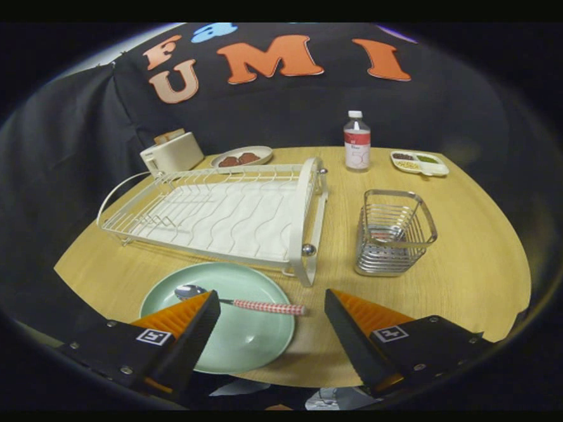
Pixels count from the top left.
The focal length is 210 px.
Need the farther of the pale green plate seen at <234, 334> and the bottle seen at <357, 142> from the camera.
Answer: Farther: the bottle
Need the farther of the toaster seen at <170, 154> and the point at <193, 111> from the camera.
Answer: Farther: the point at <193, 111>
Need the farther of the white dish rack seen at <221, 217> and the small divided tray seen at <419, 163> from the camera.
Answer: Farther: the small divided tray
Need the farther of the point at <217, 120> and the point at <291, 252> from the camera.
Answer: Farther: the point at <217, 120>
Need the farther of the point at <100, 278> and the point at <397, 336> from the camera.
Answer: Farther: the point at <100, 278>
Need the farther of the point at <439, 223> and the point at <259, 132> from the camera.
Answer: Farther: the point at <259, 132>
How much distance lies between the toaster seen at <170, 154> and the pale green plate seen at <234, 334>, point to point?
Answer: Straight line: 62.8 cm.
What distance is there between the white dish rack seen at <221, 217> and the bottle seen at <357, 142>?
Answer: Best guess: 35.4 cm.
